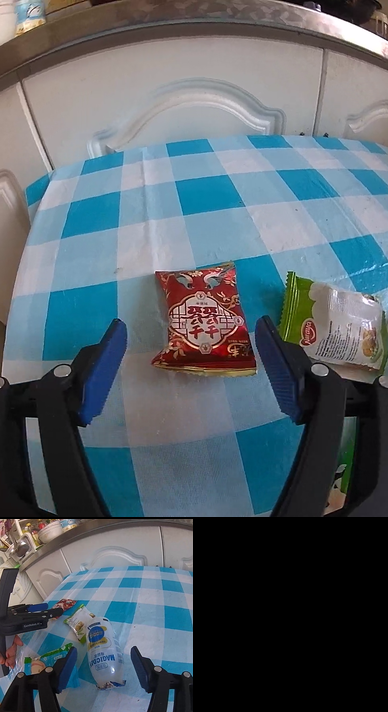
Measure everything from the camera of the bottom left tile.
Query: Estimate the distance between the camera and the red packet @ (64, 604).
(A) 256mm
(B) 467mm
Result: (A) 256mm
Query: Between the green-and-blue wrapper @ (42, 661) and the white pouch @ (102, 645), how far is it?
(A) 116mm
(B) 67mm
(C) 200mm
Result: (A) 116mm
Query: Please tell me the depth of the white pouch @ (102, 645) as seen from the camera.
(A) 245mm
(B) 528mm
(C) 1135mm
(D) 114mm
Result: (D) 114mm
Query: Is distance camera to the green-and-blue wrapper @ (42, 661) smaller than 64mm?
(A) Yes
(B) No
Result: (B) No
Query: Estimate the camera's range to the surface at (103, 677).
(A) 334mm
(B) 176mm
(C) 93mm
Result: (C) 93mm
